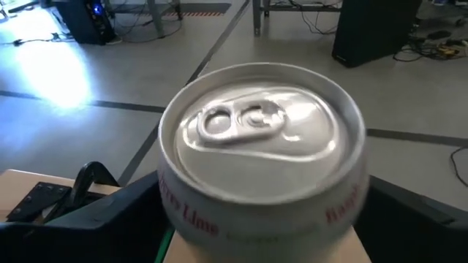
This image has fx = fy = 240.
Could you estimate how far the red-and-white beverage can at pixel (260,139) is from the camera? 7.5 cm
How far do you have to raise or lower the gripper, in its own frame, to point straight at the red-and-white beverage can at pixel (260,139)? up: 2.8 cm
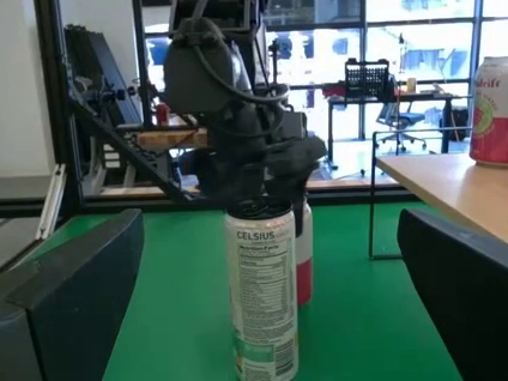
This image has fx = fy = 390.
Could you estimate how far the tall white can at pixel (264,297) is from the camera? 27.9 cm
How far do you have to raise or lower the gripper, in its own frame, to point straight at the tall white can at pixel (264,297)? down: 13.2 cm
